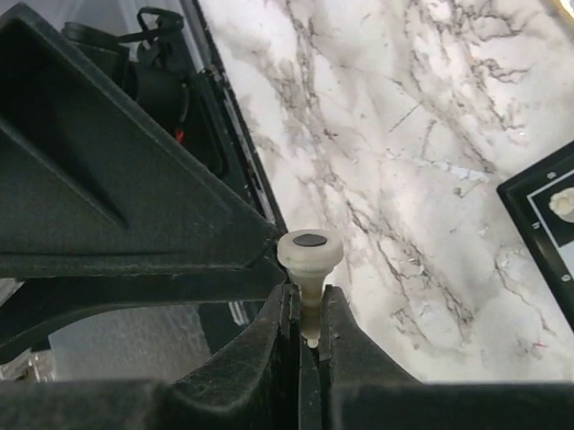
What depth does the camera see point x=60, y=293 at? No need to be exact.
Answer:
Around 19 cm.
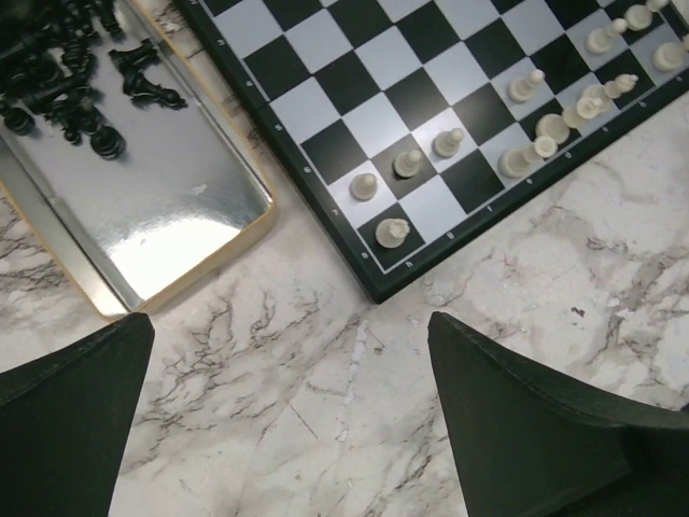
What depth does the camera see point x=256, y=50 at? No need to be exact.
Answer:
Around 29 cm.
